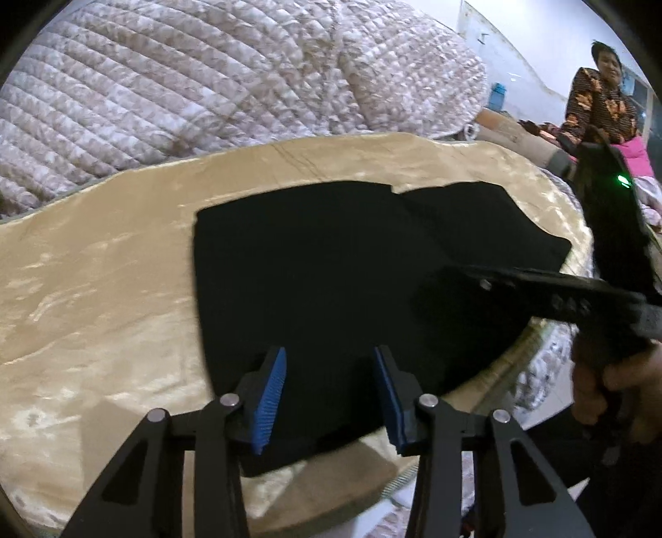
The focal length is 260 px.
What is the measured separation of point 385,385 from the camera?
0.089 meters

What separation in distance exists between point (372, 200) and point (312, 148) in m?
0.214

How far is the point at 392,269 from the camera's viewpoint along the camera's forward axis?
178 millimetres

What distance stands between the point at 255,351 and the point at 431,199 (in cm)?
24.5

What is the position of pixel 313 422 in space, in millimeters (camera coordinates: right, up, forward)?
(-7, -66, 109)

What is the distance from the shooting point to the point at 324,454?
0.102 metres

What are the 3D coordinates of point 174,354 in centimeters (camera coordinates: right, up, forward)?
(-8.9, -4.1, 12.6)

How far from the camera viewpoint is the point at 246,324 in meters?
0.140

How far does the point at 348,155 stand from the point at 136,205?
31.5 centimetres

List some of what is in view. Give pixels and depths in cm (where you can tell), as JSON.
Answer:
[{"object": "bulky quilted cover", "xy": [206, 82], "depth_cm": 29.7}, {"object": "beige blanket", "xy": [102, 290]}]

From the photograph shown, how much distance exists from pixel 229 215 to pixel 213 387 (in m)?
0.142

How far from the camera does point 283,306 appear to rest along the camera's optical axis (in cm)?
15.0

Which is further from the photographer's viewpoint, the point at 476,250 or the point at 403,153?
the point at 403,153

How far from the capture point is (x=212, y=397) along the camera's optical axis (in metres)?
0.112

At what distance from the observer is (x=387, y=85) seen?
0.448 metres

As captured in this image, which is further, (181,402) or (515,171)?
(515,171)

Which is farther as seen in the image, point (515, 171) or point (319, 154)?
point (515, 171)

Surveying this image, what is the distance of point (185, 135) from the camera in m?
0.336
